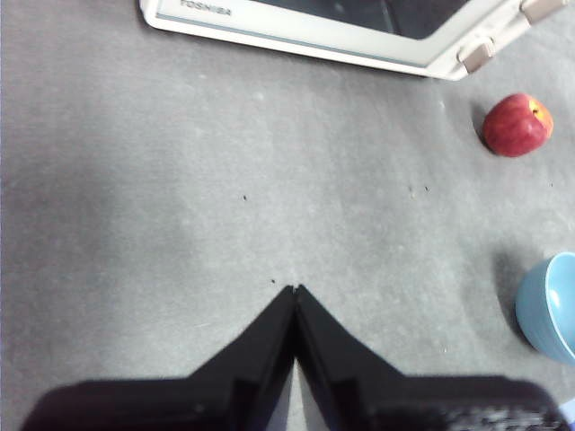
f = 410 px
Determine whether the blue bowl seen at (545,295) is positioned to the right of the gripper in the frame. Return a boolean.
true
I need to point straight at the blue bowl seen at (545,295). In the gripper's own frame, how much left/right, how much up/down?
right by 240 mm, down by 137 mm
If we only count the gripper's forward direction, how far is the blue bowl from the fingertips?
about 226 mm
